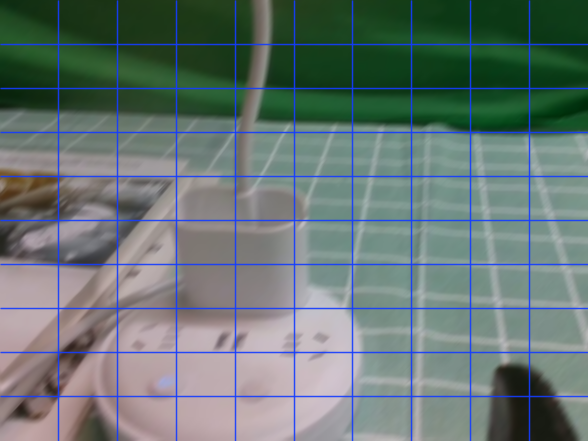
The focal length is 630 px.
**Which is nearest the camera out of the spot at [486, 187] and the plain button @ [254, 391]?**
the plain button @ [254, 391]

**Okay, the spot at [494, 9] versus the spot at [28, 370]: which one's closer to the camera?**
the spot at [28, 370]

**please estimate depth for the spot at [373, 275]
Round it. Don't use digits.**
forty-two centimetres

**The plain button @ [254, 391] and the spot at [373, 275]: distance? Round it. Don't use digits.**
fifteen centimetres

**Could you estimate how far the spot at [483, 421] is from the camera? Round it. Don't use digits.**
thirty-one centimetres

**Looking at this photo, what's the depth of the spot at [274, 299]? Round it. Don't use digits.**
thirty-four centimetres

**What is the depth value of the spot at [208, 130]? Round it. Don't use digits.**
sixty-five centimetres

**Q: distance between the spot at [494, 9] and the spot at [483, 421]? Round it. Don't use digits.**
forty-three centimetres

